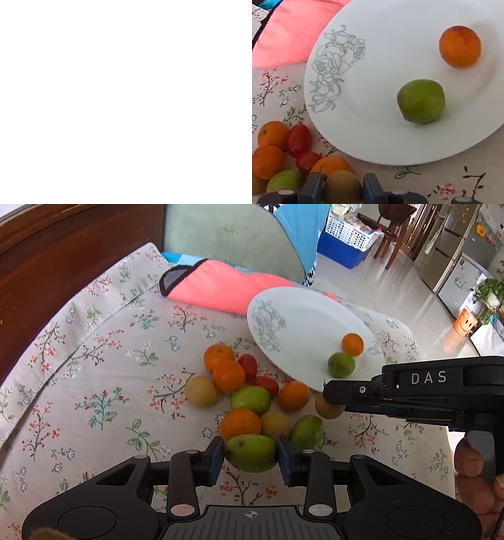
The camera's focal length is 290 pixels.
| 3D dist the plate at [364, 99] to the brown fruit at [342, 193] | 12 centimetres |
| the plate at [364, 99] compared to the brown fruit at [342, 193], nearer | The brown fruit |
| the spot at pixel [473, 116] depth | 19 centimetres |
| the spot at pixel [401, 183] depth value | 19 centimetres |
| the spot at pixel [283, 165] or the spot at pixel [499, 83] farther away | The spot at pixel [283, 165] |
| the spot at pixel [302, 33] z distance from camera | 32 centimetres |
